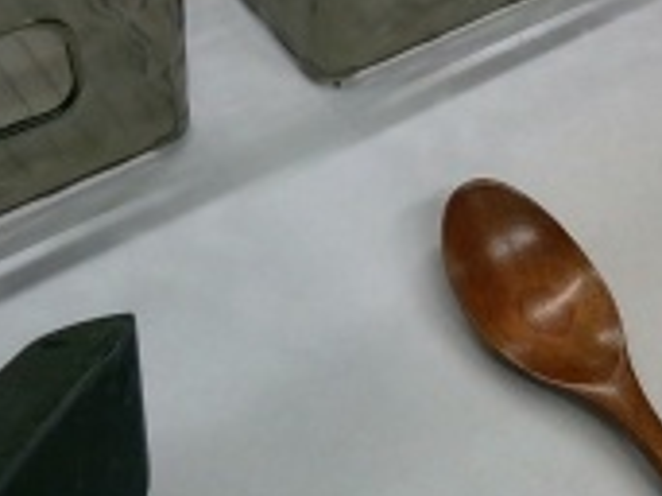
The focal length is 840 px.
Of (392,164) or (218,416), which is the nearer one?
(218,416)

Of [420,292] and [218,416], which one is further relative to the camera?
[420,292]

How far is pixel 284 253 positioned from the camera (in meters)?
0.241

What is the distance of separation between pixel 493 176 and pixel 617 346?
0.070 metres

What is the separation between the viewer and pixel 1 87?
0.260m

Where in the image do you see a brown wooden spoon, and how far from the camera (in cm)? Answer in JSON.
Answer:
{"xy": [547, 292], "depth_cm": 22.3}

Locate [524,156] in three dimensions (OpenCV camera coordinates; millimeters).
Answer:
(62, -29, 268)

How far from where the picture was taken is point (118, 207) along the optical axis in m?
0.244

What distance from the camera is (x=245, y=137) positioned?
10.32 inches

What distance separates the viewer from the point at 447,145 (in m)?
0.268

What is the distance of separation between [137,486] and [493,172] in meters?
0.191

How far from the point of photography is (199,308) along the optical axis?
229 mm

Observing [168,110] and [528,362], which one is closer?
[528,362]

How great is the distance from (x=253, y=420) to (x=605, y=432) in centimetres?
9.4

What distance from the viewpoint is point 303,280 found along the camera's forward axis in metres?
0.237

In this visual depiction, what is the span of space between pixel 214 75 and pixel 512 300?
121 millimetres

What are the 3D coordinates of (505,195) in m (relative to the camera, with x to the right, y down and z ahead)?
(0.049, -0.015, 0.235)

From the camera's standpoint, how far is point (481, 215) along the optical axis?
23.1 centimetres
